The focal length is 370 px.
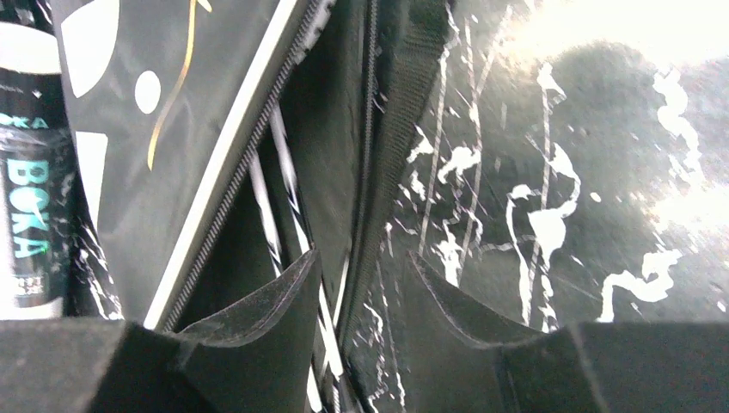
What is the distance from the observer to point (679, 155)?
13.3 centimetres

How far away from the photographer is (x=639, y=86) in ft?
0.435

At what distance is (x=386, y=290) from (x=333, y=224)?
49 mm

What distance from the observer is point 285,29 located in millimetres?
121

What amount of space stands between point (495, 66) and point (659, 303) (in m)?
0.118

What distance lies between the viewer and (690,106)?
0.128 meters

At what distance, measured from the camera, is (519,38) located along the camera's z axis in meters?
0.145

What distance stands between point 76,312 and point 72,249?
0.108 meters

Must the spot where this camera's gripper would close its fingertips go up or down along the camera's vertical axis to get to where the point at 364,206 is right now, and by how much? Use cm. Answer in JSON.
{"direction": "up", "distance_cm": 2.2}

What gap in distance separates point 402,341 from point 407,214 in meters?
0.081

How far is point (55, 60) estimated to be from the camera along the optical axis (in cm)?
27.0

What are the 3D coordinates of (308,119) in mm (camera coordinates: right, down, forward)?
(-31, -50, 204)

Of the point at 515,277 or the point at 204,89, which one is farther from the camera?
the point at 515,277

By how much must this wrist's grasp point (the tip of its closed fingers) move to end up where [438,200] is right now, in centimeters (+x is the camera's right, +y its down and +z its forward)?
(3.8, -2.5, 3.4)

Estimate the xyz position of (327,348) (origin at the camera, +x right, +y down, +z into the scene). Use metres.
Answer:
(-0.026, 0.094, 0.253)

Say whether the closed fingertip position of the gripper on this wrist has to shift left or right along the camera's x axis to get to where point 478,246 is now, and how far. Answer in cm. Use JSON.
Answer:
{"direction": "right", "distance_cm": 5.7}

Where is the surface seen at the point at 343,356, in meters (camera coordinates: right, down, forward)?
(-0.015, 0.099, 0.252)

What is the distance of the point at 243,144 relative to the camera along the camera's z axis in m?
0.137

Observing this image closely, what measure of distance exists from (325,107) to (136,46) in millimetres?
89

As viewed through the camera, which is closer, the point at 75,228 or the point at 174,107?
the point at 174,107

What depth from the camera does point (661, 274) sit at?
0.148 metres

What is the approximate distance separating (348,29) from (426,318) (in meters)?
0.145

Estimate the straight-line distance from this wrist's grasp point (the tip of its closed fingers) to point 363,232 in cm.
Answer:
6.2

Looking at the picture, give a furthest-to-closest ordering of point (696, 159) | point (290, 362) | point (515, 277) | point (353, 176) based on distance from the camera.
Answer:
1. point (353, 176)
2. point (515, 277)
3. point (696, 159)
4. point (290, 362)

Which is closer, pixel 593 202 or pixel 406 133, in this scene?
pixel 593 202

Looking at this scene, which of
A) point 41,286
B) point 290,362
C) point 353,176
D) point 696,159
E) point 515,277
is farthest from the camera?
point 41,286

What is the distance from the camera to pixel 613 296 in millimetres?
158
